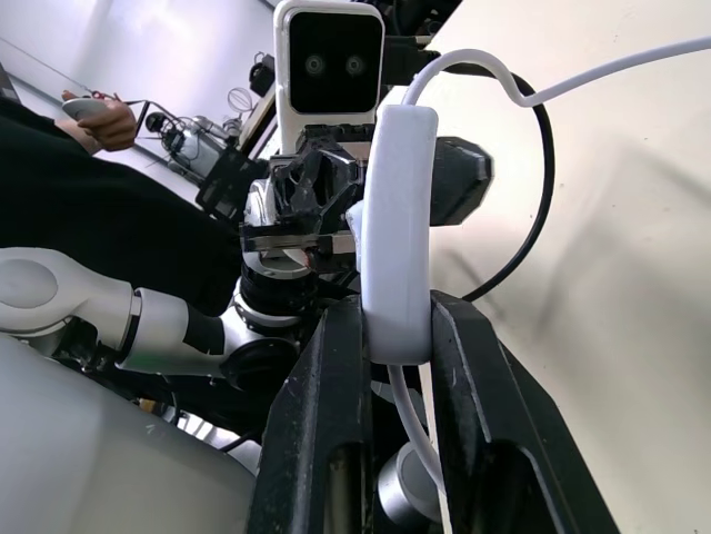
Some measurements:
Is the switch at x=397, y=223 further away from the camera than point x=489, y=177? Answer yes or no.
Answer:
No.
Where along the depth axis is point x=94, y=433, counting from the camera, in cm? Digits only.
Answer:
23.4
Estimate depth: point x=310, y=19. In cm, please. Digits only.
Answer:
17.5
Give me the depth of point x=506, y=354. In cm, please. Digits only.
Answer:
7.0
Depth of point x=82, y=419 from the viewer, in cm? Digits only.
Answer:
23.6
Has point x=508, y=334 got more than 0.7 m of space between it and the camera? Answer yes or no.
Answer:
No.
